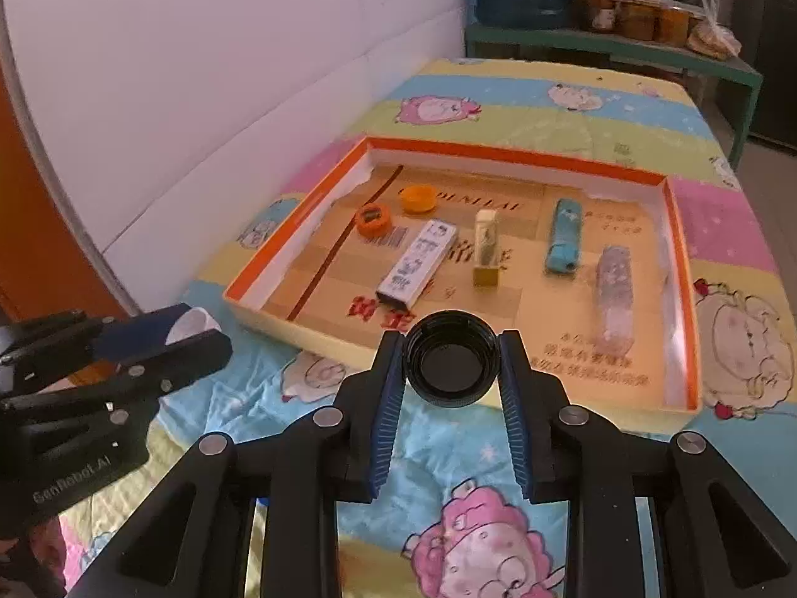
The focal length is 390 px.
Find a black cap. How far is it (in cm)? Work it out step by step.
Position in the image: (452, 351)
Endpoints: (452, 310), (452, 407)
Size in the image = 407 - 310 = 97 px
Physical size ≈ 3.1 cm
Depth = focal length * physical size / size in the image = 390 * 3.1 / 97 = 12.5 cm
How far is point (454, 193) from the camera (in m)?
0.35
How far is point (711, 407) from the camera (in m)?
0.18
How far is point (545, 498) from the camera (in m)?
0.07
